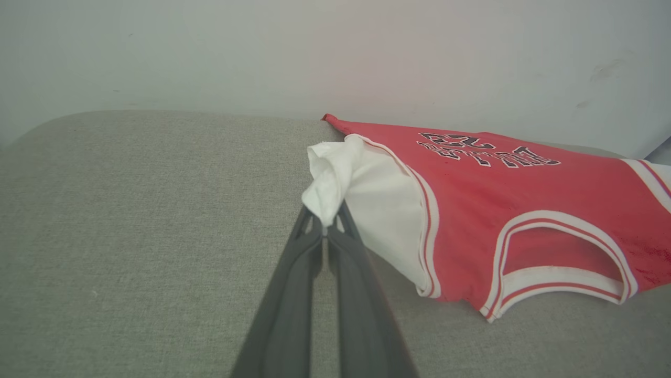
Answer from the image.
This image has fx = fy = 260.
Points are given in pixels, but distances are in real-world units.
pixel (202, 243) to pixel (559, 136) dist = 0.94 meters
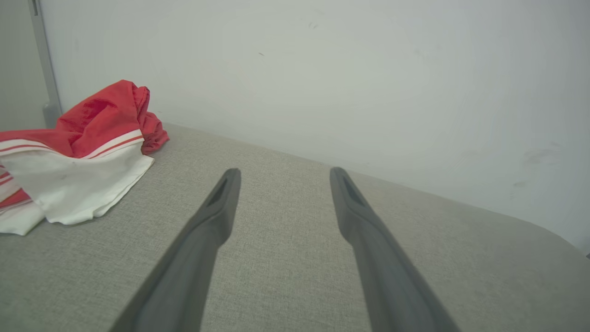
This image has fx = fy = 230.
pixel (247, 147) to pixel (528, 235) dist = 0.61 meters
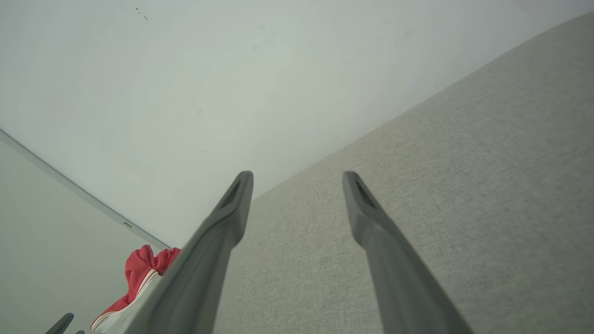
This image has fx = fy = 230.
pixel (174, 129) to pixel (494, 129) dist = 0.77 meters
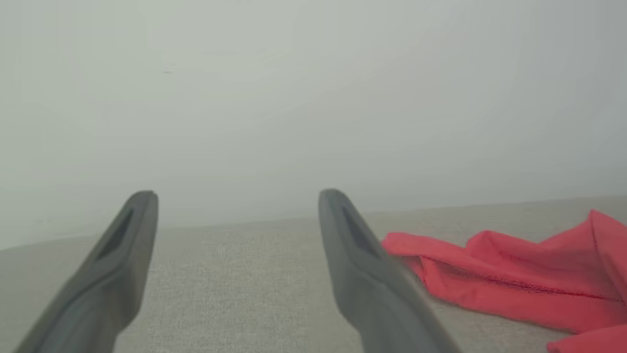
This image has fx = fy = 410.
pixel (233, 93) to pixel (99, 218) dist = 0.32 meters
